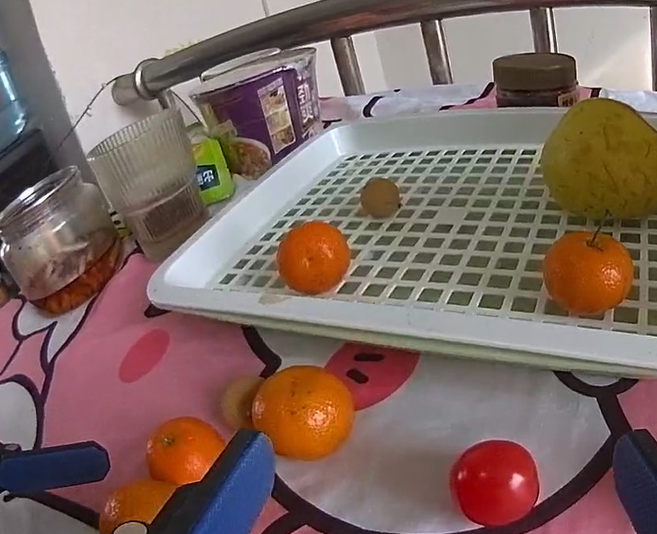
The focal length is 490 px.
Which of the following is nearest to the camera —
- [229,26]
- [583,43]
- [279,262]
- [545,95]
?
[279,262]

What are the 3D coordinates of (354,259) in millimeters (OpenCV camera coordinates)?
(15, -4, 283)

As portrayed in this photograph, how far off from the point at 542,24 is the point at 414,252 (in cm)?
40.1

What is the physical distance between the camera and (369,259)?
27.9 cm

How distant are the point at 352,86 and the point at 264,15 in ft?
2.477

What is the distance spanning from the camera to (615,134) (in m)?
0.201

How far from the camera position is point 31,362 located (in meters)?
0.335

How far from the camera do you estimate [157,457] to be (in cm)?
18.2

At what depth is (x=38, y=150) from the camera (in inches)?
34.67

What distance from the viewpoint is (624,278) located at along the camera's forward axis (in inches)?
6.62

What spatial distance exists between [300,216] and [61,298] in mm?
221

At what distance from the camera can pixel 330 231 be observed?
9.88 inches

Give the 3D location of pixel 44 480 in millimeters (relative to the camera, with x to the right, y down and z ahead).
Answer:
(-132, 88, 176)

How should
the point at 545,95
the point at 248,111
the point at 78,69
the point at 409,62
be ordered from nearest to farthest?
1. the point at 545,95
2. the point at 248,111
3. the point at 78,69
4. the point at 409,62

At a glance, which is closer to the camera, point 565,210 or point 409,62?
point 565,210

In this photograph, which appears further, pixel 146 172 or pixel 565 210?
pixel 146 172

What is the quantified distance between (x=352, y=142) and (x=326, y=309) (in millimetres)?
258

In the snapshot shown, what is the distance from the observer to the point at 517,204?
0.919 ft

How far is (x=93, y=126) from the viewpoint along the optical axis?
889 millimetres

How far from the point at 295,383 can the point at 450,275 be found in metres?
0.102

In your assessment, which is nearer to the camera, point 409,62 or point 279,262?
point 279,262

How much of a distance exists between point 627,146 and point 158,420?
0.903 ft

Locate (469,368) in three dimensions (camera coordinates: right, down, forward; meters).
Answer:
(0.060, 0.044, 0.202)
